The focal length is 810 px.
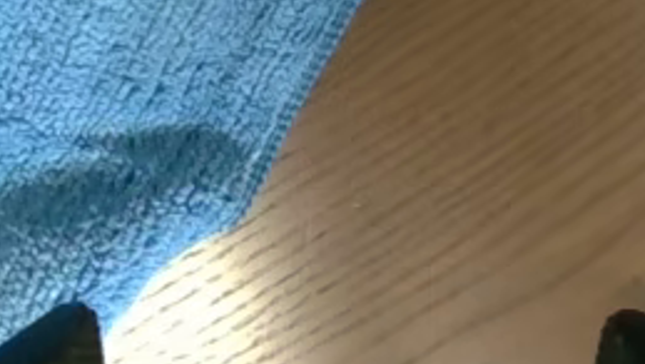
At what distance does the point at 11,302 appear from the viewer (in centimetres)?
20.6

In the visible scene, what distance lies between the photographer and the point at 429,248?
0.236 meters

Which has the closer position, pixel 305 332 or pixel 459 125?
pixel 459 125

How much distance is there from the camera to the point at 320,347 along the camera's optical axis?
244mm

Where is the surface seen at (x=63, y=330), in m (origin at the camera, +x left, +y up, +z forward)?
(0.027, -0.015, 0.088)

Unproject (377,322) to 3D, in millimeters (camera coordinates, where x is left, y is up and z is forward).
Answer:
(-16, -41, 245)

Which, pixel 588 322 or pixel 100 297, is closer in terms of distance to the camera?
pixel 100 297

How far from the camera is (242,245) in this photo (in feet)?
0.731

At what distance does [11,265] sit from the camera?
202mm

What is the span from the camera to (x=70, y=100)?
0.621 ft

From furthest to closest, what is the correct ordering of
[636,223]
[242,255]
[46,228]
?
[636,223] → [242,255] → [46,228]

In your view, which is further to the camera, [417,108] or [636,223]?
[636,223]

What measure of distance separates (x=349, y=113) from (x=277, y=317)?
0.211ft

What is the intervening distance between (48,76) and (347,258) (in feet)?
0.313

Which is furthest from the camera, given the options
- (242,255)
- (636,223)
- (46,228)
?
(636,223)

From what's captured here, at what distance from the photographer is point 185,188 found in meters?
0.202

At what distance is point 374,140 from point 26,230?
0.090 meters

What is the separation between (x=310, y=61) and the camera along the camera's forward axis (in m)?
0.199

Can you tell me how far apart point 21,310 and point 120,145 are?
0.049 m

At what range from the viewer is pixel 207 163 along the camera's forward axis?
0.201 metres

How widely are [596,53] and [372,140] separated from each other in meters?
0.067

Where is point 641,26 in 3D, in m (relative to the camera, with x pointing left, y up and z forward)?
(-0.088, 0.043, 0.217)

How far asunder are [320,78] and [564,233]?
0.306 ft
